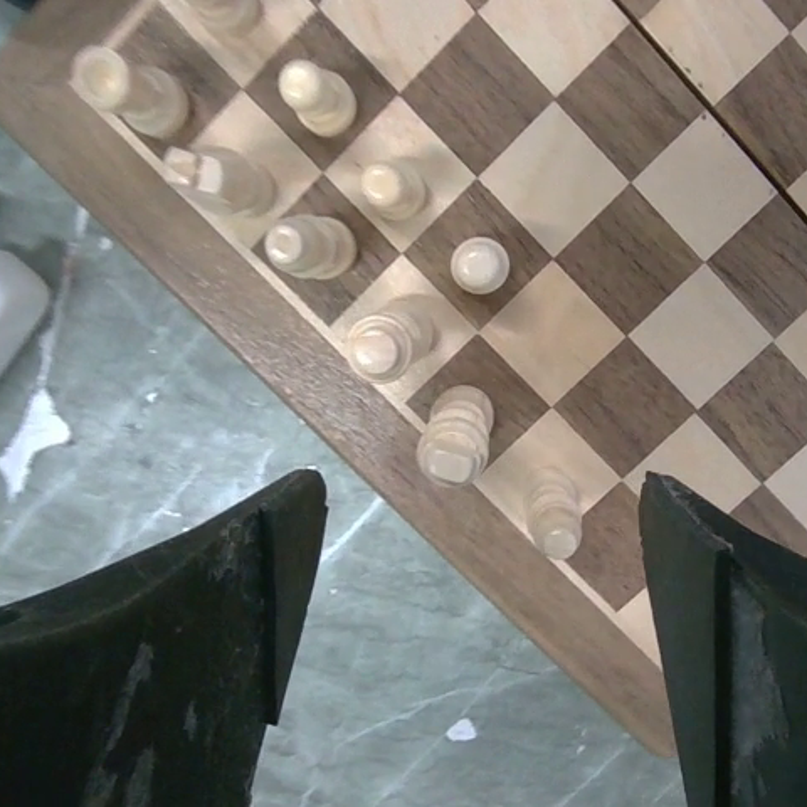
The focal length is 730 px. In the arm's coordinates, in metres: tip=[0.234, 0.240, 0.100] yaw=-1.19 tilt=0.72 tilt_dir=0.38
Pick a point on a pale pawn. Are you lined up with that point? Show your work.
Pale pawn: at (131, 91)
Where the gripper would land if lowered vertically: (483, 474)
Error right in the image ≈ -0.084 m
Error up in the image ≈ 0.086 m
Image right, in the arm's axes = (cos(yaw), sin(yaw)) = (cos(-1.19), sin(-1.19)) = (0.372, -0.928)
Image up, in the arm's axes = (-sin(yaw), cos(yaw)) = (0.928, 0.372)
Move = error right · image right + error up · image up = -0.084 · (0.372, -0.928) + 0.086 · (0.928, 0.372) = (0.049, 0.110) m
New position = tip + move = (0.234, 0.240) + (0.049, 0.110) = (0.283, 0.350) m
Length of the move = √(0.049² + 0.110²) = 0.120 m
Lined up (within 0.02 m)? 0.120 ≥ 0.02, so no
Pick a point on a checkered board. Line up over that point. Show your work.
Checkered board: at (681, 348)
Where the gripper would land if lowered vertically: (483, 474)
Error right in the image ≈ 0.056 m
Error up in the image ≈ 0.023 m
Image right, in the arm's axes = (cos(yaw), sin(yaw)) = (cos(-1.19), sin(-1.19)) = (0.372, -0.928)
Image up, in the arm's axes = (-sin(yaw), cos(yaw)) = (0.928, 0.372)
Move = error right · image right + error up · image up = 0.056 · (0.372, -0.928) + 0.023 · (0.928, 0.372) = (0.042, -0.043) m
New position = tip + move = (0.234, 0.240) + (0.042, -0.043) = (0.276, 0.197) m
Length of the move = √(0.042² + (-0.043)²) = 0.060 m
Lined up before the move (within 0.02 m)? 0.060 ≥ 0.02, so no
